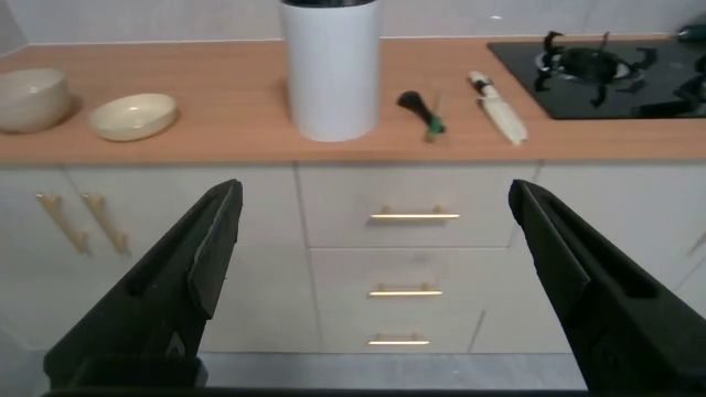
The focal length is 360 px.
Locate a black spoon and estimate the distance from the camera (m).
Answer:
(414, 103), 0.602 m

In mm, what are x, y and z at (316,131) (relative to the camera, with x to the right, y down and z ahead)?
(-55, -96, 526)

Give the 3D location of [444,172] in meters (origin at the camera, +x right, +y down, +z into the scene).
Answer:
(0.141, -0.039, 0.558)

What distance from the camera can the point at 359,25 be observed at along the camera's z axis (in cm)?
45.0

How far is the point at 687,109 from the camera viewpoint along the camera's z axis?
61.2cm

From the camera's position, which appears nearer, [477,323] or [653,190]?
[653,190]

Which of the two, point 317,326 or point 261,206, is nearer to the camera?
point 261,206

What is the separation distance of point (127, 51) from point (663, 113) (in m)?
1.195

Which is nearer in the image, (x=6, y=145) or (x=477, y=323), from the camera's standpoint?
(x=6, y=145)

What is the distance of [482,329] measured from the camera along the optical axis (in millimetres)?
872

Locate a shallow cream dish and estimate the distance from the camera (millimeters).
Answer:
(135, 115), 621 millimeters

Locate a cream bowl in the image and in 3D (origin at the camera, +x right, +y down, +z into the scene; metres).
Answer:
(29, 97), at (-0.492, -0.152, 0.537)

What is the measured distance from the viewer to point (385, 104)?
2.069 feet

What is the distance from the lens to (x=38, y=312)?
88.9cm

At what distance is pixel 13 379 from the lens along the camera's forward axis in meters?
0.930

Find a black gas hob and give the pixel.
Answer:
(601,72)

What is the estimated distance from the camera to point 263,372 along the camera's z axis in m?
1.028

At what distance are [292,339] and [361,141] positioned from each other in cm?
60.0

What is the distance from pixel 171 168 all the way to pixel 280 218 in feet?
0.625

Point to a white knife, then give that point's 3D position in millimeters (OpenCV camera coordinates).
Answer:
(496,105), at (241, -155, 602)

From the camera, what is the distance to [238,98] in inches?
26.40

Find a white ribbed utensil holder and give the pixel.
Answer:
(331, 65)

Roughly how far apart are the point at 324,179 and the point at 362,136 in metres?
0.089
